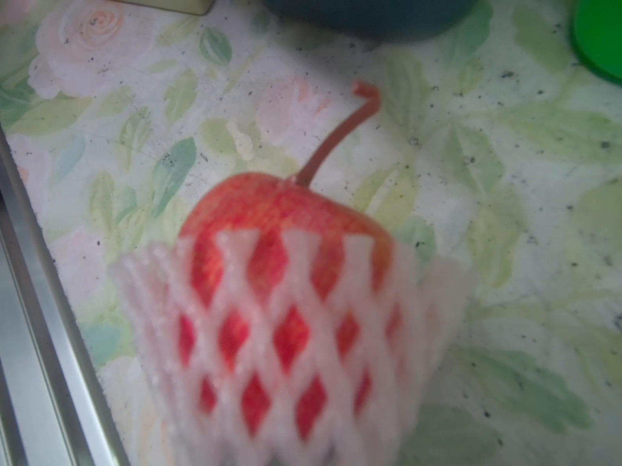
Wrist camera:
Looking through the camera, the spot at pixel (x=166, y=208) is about 5.4 inches away.
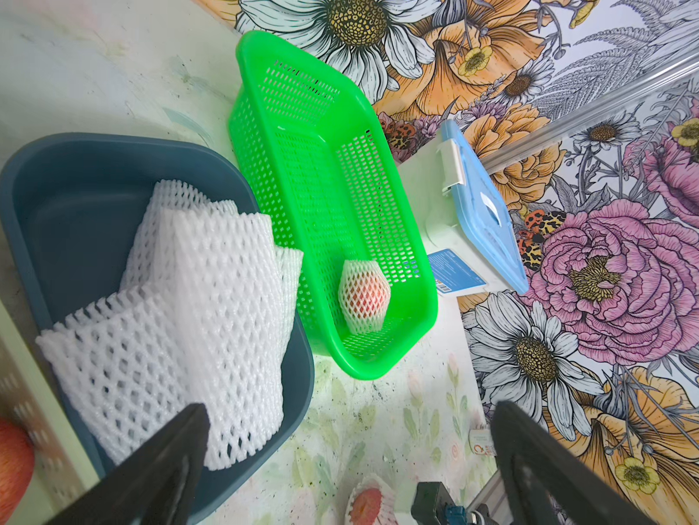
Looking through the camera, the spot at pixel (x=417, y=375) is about 21.1 inches away.
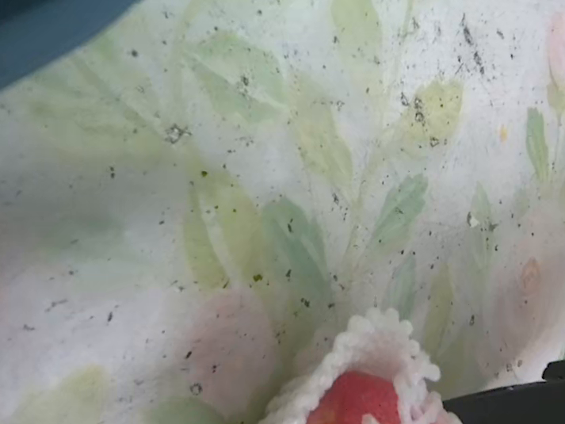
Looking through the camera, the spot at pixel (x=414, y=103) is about 8.7 inches away.
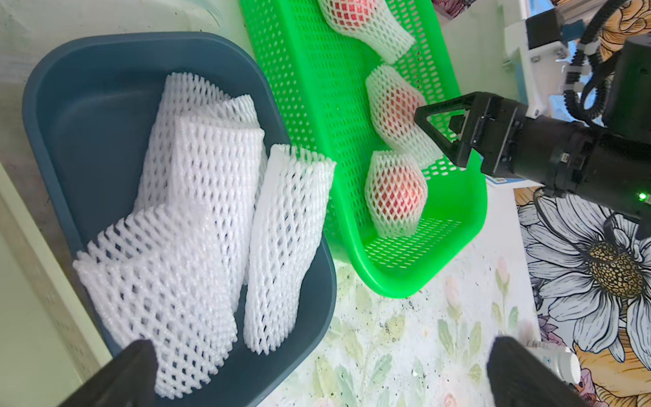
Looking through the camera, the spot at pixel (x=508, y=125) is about 11.5 inches away.
